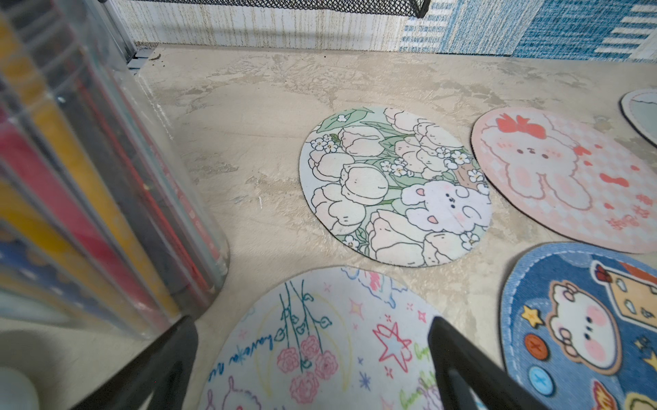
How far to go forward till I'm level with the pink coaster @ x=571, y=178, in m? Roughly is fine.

0.14

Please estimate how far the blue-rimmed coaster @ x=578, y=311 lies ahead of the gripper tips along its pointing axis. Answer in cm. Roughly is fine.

4

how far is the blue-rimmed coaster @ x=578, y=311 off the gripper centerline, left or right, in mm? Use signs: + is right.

178

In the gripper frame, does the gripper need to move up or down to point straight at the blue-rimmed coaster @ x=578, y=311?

down

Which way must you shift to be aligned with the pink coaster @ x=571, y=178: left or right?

right

